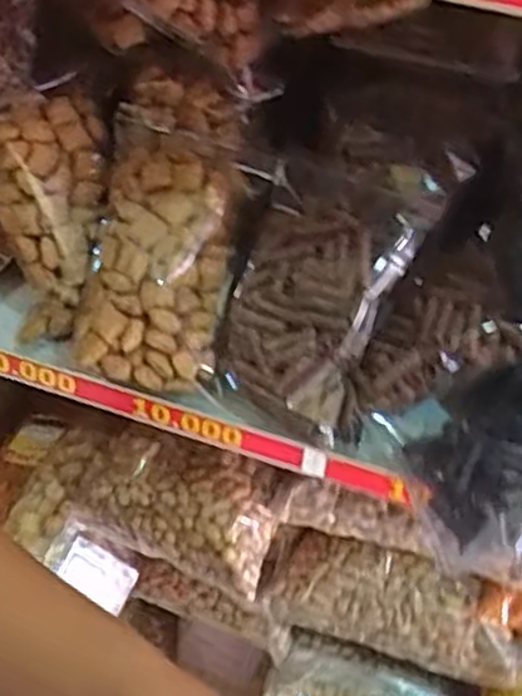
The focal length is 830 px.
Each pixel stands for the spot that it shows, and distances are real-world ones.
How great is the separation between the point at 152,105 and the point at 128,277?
0.475 ft

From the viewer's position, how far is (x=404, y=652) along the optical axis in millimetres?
810

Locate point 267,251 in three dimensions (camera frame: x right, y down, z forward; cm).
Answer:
(0.5, -7.4, 63.6)

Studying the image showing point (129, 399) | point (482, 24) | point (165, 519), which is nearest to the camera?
point (482, 24)

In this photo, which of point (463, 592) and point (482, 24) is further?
point (463, 592)

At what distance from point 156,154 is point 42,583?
0.413 metres

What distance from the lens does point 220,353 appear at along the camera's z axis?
64.3cm

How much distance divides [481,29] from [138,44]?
0.891 feet

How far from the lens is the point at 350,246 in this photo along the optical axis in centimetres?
60.0

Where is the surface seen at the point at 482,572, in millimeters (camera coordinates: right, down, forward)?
(195, 198, 733)

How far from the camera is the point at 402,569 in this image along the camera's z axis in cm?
80.6

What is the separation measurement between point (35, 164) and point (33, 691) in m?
0.432

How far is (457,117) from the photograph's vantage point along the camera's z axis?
2.079 feet

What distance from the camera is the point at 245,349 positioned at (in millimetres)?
627

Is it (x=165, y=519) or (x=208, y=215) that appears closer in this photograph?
(x=208, y=215)

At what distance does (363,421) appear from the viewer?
607 mm

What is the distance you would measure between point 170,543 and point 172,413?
0.623 feet

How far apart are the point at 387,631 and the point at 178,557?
21.5 cm

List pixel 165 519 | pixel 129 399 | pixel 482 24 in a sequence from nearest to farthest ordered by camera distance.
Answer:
pixel 482 24, pixel 129 399, pixel 165 519

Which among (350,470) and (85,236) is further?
(85,236)

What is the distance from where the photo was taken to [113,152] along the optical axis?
0.659 metres

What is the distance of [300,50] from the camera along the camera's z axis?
2.144 ft

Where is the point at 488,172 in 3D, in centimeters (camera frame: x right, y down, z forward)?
(18.0, -13.9, 65.4)
